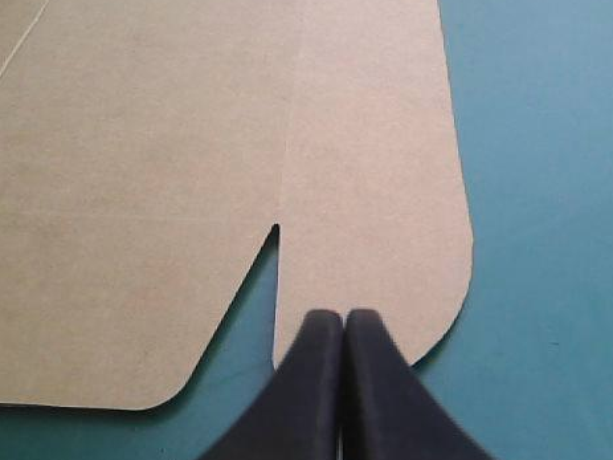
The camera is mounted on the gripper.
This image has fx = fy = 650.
[request] How far does the point at (x=171, y=332) lie from the point of view of this shot? Measure in inches.
[reply] The point at (x=171, y=332) has a depth from the camera of 11.8 inches.
[request] How far does the point at (x=281, y=139) lie from the point of view of this shot? Measure in inches.
[reply] The point at (x=281, y=139) has a depth from the camera of 15.1 inches.
[request] How far does the point at (x=411, y=199) lie from the point of view of this shot? Measure in inches.
[reply] The point at (x=411, y=199) has a depth from the camera of 14.0 inches.
[request] How far does the point at (x=530, y=336) lie from the point of view of this shot? Measure in inches.
[reply] The point at (x=530, y=336) has a depth from the camera of 11.9 inches.
[request] How far does the point at (x=33, y=121) lie from the point of view of this shot? Measure in inches.
[reply] The point at (x=33, y=121) has a depth from the camera of 15.3 inches.
[request] How far does the point at (x=36, y=55) lie from the point of view of this shot? Measure in inches.
[reply] The point at (x=36, y=55) has a depth from the camera of 17.0 inches.
[request] depth from camera for the point at (x=399, y=121)
Measure in inches.
[reply] In camera coordinates, the point at (x=399, y=121) has a depth of 15.7 inches.
[request] So how far is the point at (x=171, y=332) from the point at (x=530, y=336)? Measure in inches.
[reply] A string stretched from the point at (x=171, y=332) to the point at (x=530, y=336) would measure 6.4 inches.
